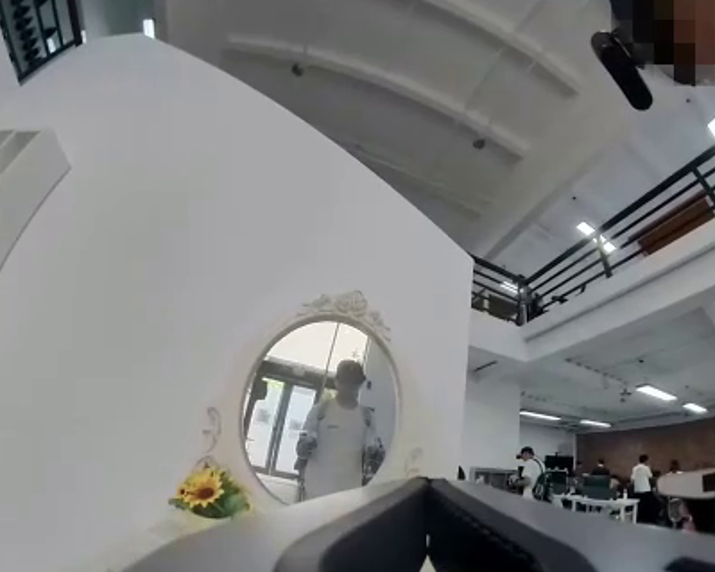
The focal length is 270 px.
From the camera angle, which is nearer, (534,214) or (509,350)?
(509,350)

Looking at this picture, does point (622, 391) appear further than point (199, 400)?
Yes

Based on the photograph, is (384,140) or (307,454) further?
(384,140)

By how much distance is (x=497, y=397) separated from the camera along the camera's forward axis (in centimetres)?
372.7

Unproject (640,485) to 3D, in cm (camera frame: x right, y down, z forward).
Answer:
(527.9, 357.7, 239.9)

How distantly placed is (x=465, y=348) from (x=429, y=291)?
267 millimetres

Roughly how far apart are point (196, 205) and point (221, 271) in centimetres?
31.5

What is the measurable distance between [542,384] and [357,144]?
5310 mm

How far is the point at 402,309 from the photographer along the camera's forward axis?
37.94 inches

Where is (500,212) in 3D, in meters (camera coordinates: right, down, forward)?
(2.576, -1.482, 4.642)

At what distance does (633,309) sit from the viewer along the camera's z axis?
1587 mm

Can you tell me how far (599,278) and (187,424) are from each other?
369.8 cm

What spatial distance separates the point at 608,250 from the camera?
232.8cm

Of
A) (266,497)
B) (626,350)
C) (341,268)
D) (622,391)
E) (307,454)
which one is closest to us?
(266,497)

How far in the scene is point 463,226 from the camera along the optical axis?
5552mm

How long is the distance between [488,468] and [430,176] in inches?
201.05

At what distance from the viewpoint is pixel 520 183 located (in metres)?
4.220

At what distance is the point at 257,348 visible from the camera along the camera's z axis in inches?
30.37

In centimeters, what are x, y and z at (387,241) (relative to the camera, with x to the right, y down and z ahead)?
(11.8, -18.2, 110.5)

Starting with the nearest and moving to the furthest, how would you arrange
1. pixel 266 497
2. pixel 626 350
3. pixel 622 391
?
pixel 266 497, pixel 626 350, pixel 622 391

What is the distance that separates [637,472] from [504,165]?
21.623 feet

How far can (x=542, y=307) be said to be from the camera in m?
3.167

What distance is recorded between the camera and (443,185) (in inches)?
197.38
